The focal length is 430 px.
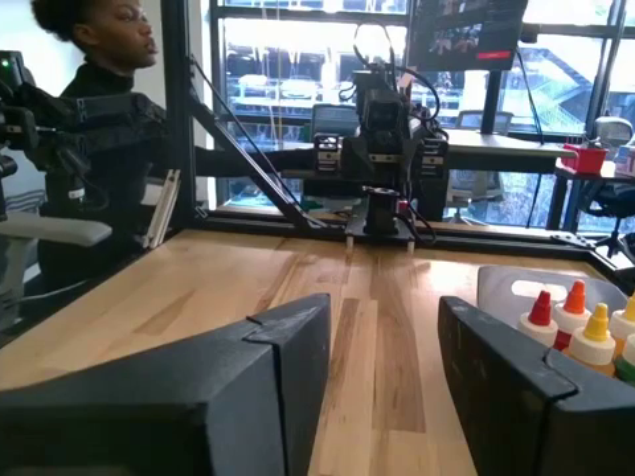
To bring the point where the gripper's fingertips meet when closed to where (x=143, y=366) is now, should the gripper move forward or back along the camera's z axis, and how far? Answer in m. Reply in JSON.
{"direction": "back", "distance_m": 0.049}

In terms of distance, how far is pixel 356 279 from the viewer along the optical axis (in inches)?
24.22

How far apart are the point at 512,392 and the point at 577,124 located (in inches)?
146.71

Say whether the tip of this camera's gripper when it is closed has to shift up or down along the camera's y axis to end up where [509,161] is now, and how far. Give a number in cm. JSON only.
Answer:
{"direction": "up", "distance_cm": 21.3}

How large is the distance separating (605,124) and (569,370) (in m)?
3.25

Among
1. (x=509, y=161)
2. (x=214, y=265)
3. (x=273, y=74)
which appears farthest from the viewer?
(x=273, y=74)

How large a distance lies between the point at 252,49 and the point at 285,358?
365.8 cm

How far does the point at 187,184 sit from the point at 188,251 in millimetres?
133

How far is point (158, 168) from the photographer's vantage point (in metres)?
0.80

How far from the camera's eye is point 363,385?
0.39m

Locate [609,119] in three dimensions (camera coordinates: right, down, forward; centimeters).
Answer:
(190.4, -77.3, 264.0)

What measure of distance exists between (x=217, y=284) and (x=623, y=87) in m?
3.59

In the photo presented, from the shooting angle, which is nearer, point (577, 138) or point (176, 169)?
point (176, 169)

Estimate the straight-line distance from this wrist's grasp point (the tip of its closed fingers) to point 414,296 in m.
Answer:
0.47

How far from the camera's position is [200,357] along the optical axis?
0.06 metres

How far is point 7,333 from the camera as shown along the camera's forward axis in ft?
1.45

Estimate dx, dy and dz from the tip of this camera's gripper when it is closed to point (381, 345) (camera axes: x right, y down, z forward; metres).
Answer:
(0.050, 0.096, 0.342)

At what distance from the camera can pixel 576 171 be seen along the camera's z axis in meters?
2.13

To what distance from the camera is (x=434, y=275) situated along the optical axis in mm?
635

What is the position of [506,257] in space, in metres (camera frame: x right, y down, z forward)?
(0.327, 0.033, 0.718)

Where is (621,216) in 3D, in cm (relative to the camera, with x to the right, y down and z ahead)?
(183.1, -13.2, 243.6)

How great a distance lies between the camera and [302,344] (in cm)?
8.2

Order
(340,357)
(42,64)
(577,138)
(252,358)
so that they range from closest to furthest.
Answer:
1. (252,358)
2. (340,357)
3. (42,64)
4. (577,138)

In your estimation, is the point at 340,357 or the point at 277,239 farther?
the point at 277,239

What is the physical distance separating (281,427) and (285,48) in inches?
141.48

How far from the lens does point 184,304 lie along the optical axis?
0.53 meters

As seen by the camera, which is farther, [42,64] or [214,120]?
[42,64]
